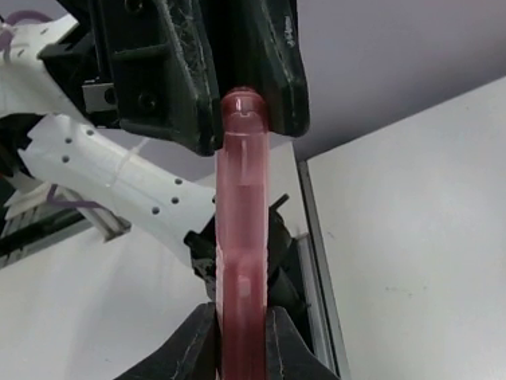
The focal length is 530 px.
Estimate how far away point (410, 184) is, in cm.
60.8
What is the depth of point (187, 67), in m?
0.125
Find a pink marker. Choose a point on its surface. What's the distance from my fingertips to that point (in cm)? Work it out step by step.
Where the fingertips would meet: at (240, 317), depth ≈ 14.9 cm
Pink marker: at (242, 159), depth ≈ 12.7 cm
Ahead = object depth − fingertip depth = 12.7 − 14.9 = -2.2 cm
Right of the fingertips ≈ 0.1 cm
Down from the fingertips ≈ -4.1 cm
Straight-line distance = √(ahead² + right² + down²) = √((-2.2)² + 0.1² + (-4.1)²) = 4.7 cm
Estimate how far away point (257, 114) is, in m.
0.125
